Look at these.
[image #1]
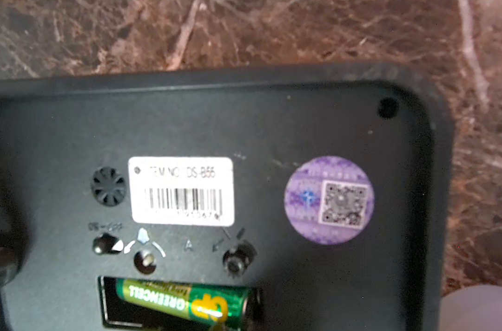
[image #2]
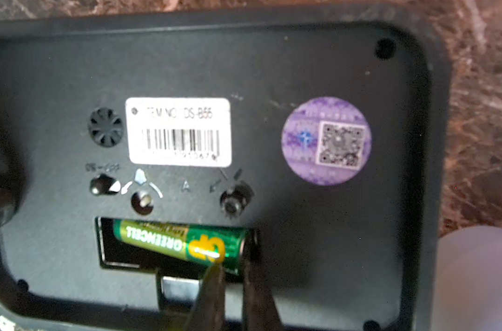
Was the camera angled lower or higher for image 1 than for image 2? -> higher
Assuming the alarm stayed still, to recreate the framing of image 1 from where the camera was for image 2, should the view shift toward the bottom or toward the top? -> toward the top
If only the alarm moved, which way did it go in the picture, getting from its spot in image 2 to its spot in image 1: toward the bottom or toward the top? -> toward the bottom
